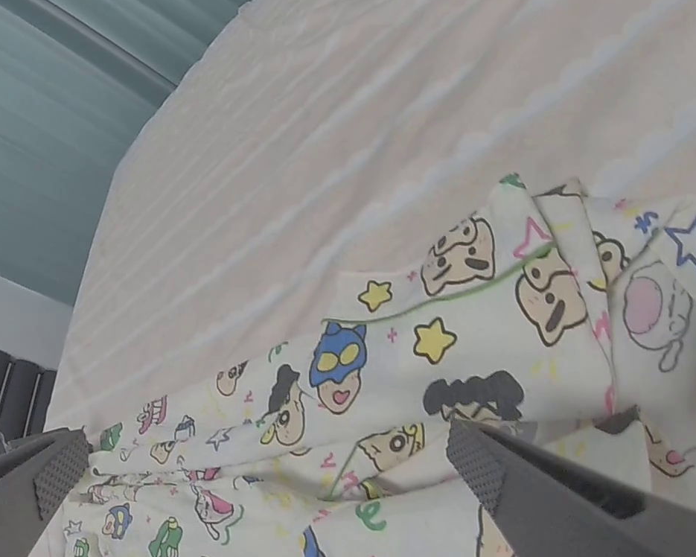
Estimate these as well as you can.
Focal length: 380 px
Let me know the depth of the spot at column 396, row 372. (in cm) 20.7 centimetres from the camera.
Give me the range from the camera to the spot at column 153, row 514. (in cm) That's 28.4 centimetres.
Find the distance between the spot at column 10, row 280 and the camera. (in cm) Roughly 176.3 centimetres from the viewpoint.
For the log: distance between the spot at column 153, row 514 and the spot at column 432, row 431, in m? It's about 0.259 metres.
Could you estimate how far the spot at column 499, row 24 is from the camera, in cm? About 27.5 centimetres.
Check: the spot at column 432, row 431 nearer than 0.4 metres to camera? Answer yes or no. Yes.
